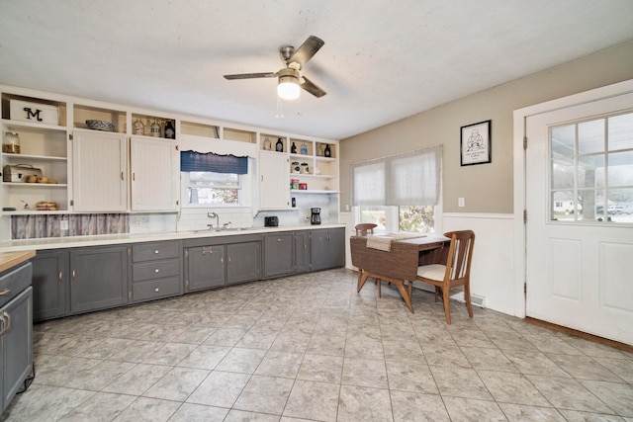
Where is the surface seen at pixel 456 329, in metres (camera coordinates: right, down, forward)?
(1.25, 1.06, 2.36)

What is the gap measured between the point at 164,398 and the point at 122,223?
2.53 m

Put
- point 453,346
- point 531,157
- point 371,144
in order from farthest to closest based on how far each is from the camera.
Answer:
point 371,144 → point 531,157 → point 453,346

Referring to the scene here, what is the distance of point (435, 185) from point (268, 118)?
239cm

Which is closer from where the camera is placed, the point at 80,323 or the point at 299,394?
the point at 299,394

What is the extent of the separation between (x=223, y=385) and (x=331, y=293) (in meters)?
1.90

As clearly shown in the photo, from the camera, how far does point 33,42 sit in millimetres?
1969

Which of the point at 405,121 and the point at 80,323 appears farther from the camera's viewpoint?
the point at 405,121

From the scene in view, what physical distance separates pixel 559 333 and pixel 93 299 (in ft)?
14.6

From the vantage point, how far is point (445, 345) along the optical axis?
2094mm

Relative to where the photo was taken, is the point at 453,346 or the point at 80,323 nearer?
the point at 453,346

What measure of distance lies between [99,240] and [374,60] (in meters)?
3.27

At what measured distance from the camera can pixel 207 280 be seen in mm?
3434

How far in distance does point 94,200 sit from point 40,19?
6.02ft

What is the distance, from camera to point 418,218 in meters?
3.61

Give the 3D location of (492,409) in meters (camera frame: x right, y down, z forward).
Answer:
(0.96, 1.08, 1.43)

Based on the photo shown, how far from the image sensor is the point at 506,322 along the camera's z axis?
2486mm

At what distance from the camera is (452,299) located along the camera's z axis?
10.2 ft

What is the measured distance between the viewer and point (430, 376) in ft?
5.65

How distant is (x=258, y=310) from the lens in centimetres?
282

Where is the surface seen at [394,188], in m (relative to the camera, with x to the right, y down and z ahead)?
(1.13, -0.33, 3.83)

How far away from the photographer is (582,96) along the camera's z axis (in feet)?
7.24

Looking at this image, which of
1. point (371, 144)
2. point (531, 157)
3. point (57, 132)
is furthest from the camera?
point (371, 144)
